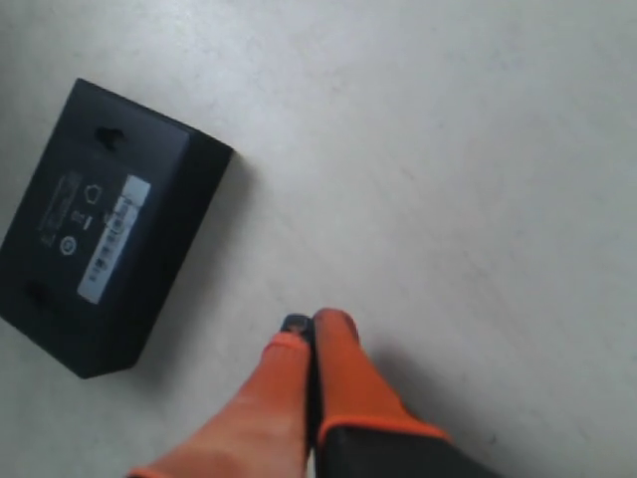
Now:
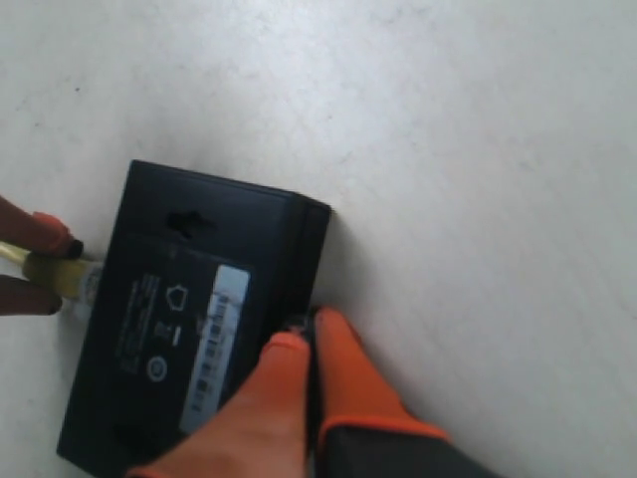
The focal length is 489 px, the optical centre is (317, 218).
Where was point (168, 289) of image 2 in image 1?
[87, 186]
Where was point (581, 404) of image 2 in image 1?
[386, 220]
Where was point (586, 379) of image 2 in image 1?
[387, 203]
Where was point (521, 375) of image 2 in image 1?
[348, 212]
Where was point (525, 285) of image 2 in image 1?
[344, 150]
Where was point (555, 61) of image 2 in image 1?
out of view
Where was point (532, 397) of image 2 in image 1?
[356, 224]
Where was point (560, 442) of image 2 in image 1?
[376, 249]
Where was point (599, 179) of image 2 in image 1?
[381, 70]
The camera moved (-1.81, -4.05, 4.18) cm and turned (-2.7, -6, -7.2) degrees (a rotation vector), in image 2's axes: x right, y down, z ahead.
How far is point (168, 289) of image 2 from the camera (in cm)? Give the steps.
Match in image 1: (87, 186)
Lens distortion: small
With the camera's turn undone = (87, 186) rotated by (2.7, 6, 7.2) degrees = (153, 140)
Disparity in y = 140 - 289 = -149 px
Pixels from centre = 140 - 218 = -78 px
Depth = (focal length * move down - pixels from centre * move ahead) / disparity = (489 * (-4.05) - (-78) * 4.18) / (-149) = (-1980.45 - (-326.04)) / (-149) = -1654.41 / (-149) = 11.1 cm
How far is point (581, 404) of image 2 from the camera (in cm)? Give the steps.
Match in image 1: (386, 220)
Lens distortion: small
With the camera's turn undone = (386, 220) rotated by (2.7, 6, 7.2) degrees = (440, 209)
Disparity in y = 209 - 404 = -195 px
Pixels from centre = 209 - 218 = -9 px
Depth = (focal length * move down - pixels from centre * move ahead) / disparity = (489 * (-4.05) - (-9) * 4.18) / (-195) = (-1980.45 - (-37.62)) / (-195) = -1942.83 / (-195) = 10.0 cm
